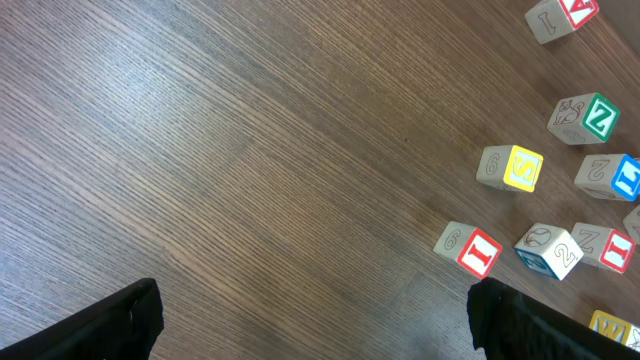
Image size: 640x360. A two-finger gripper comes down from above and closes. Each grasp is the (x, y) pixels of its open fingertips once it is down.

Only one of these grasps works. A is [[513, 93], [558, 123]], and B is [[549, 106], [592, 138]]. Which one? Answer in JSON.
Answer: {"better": "B", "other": "finger_hits_object"}

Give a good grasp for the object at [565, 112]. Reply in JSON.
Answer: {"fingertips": [[558, 160], [586, 84]]}

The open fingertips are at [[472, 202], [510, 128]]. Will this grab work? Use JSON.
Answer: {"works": true}

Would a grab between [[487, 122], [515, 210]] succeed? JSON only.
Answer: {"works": true}

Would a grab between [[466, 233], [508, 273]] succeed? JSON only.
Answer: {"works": false, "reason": "misses"}

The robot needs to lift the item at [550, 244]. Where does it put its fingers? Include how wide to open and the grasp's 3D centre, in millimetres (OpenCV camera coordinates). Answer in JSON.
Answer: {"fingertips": [[509, 282], [565, 214]], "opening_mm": 79, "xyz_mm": [186, 58, 276]}

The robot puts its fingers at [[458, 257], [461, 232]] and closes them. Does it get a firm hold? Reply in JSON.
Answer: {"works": false, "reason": "too_narrow"}

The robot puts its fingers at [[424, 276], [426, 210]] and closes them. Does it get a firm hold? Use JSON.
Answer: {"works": false, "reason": "slips"}

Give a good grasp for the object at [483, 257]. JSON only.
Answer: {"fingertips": [[440, 288], [477, 205]]}

